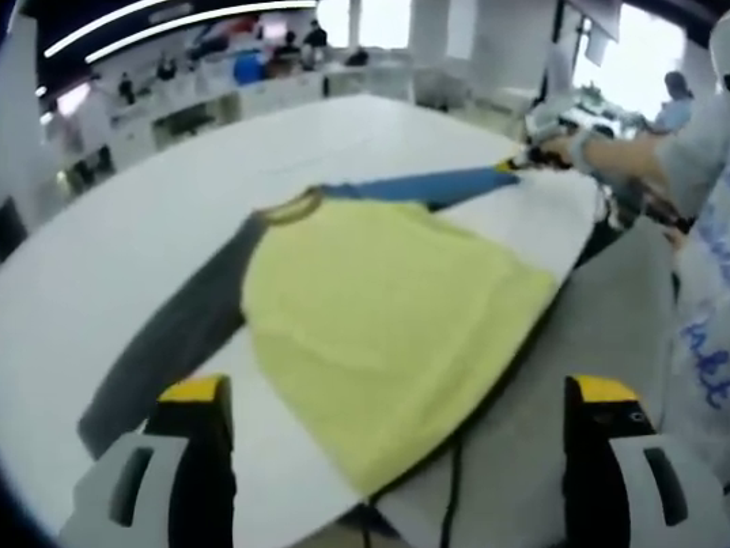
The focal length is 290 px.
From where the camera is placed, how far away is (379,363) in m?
0.290

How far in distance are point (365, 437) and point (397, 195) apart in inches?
16.47

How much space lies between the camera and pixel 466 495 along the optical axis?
188 millimetres

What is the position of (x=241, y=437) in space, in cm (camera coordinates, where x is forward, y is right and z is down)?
(23.1, -12.4, 15.8)

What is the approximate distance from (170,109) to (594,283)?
2.625 meters

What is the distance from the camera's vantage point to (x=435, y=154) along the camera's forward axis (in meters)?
0.677

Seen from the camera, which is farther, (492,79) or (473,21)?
(492,79)

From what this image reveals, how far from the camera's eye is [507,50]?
10.588 ft

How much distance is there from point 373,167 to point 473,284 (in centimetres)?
37.6

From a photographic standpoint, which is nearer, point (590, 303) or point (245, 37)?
point (590, 303)

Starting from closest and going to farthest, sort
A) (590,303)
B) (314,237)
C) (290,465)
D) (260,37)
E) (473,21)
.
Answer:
(290,465)
(590,303)
(314,237)
(473,21)
(260,37)

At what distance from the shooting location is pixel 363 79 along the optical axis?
2160 millimetres

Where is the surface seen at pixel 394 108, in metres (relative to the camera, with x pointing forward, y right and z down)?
(1.017, 0.106, -0.661)

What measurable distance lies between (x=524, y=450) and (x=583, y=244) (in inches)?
15.77

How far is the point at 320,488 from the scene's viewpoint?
0.201 metres

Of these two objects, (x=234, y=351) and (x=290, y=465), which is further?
(x=234, y=351)

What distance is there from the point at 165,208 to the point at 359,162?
465 millimetres

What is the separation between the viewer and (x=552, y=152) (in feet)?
1.498

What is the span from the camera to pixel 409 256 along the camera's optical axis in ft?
1.324

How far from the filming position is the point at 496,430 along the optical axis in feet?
0.759

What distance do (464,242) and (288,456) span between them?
1.218 feet

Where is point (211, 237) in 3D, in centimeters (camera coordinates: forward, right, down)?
(44.6, -26.6, -5.9)

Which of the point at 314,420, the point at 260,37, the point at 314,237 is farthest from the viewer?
the point at 260,37
